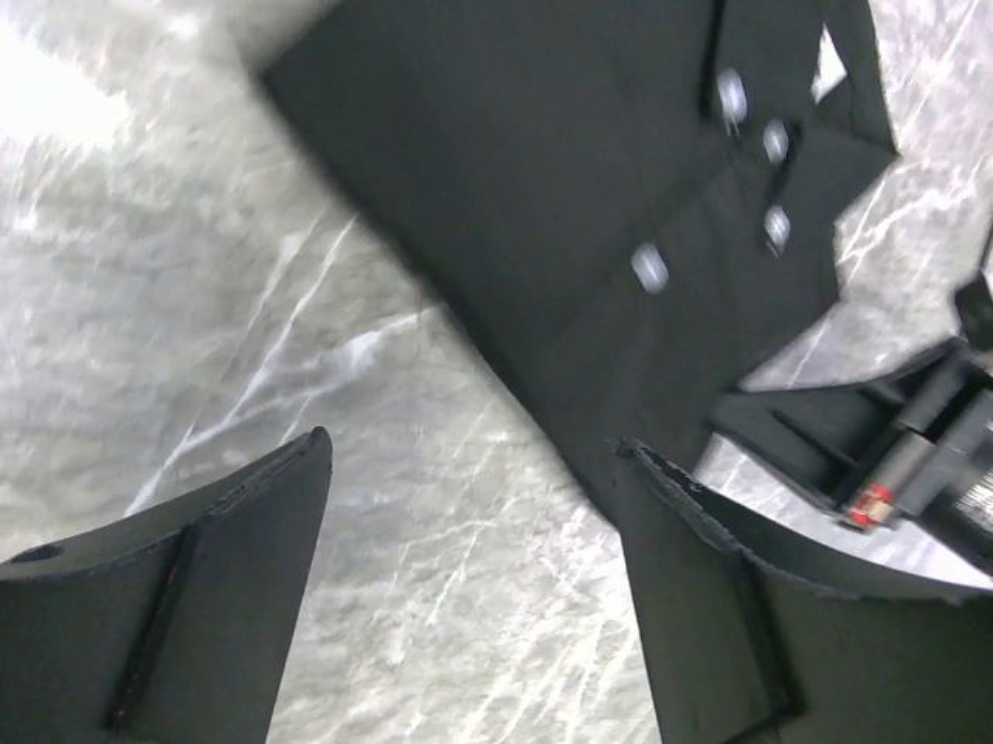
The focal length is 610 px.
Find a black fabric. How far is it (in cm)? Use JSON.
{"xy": [525, 140], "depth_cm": 21.1}
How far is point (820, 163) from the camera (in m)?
0.290
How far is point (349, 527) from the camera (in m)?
0.236
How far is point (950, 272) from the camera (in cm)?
49.9
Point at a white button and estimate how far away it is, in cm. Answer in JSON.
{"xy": [730, 81], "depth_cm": 24.5}
